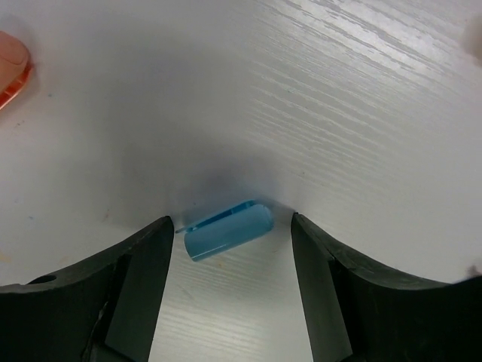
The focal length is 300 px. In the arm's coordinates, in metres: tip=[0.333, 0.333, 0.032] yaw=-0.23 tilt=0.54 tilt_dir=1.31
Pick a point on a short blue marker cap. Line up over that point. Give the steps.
Short blue marker cap: at (228, 228)
Going straight down, the gripper lands at: (232, 221)
Gap right in the picture ≈ -0.002 m
Gap up in the picture ≈ 0.000 m
Picture right, in the arm's axes = (cos(yaw), sin(yaw)) = (cos(-0.23), sin(-0.23)) = (0.974, -0.228)
Picture up, in the arm's axes = (-sin(yaw), cos(yaw)) = (0.228, 0.974)
Move = gap right × picture right + gap up × picture up = -0.002 × (0.974, -0.228) + 0.000 × (0.228, 0.974) = (-0.002, 0.000) m
Goal = tip + move = (0.333, 0.333) + (-0.002, 0.000) = (0.331, 0.333) m
Length of the move = √((-0.002)² + 0.000²) = 0.002 m
Lined up before the move (within 0.02 m)? 0.002 < 0.02, so yes
